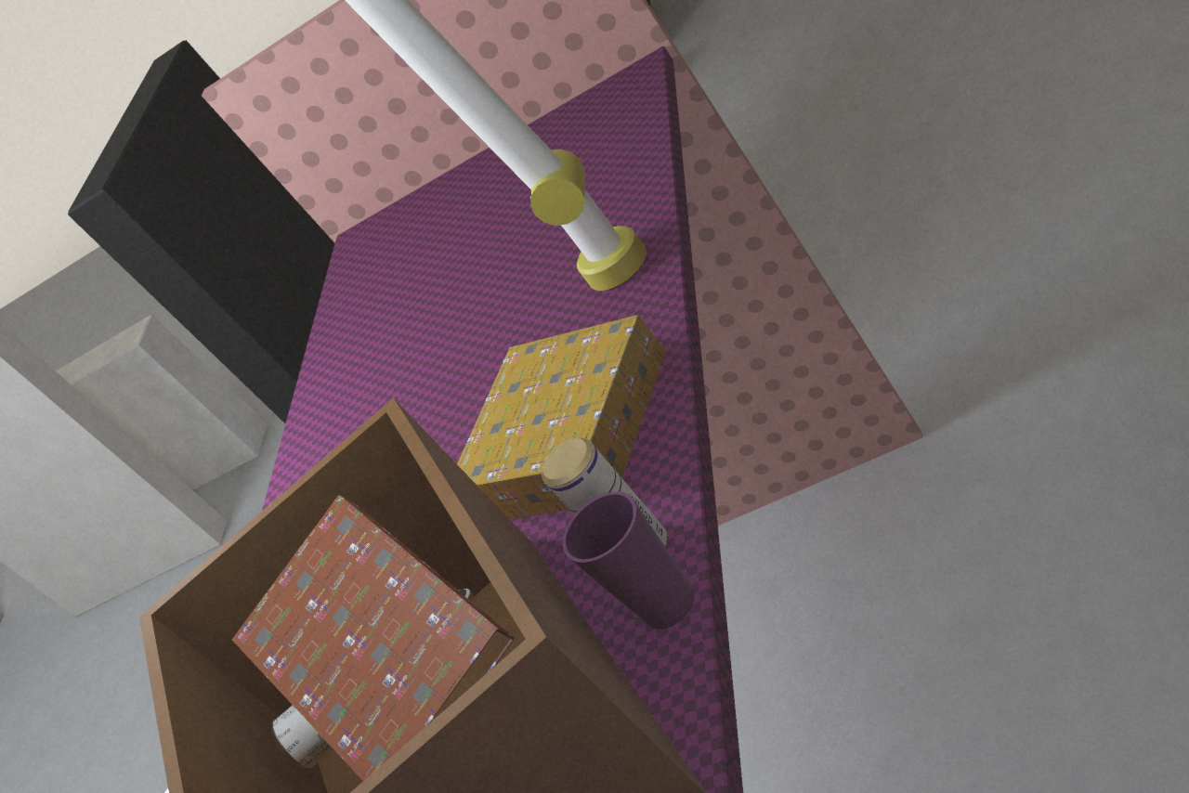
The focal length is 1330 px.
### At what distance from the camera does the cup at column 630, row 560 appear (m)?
Around 1.1 m.

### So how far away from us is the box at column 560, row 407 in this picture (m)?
Around 1.3 m.

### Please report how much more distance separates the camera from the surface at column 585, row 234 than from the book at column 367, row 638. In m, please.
Around 0.5 m.

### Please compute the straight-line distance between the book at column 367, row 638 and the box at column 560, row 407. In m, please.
Around 0.4 m.

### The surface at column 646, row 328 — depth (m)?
Around 1.4 m.

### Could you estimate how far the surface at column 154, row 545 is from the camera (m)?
Around 3.7 m.

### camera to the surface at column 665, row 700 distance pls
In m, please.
Around 1.1 m.

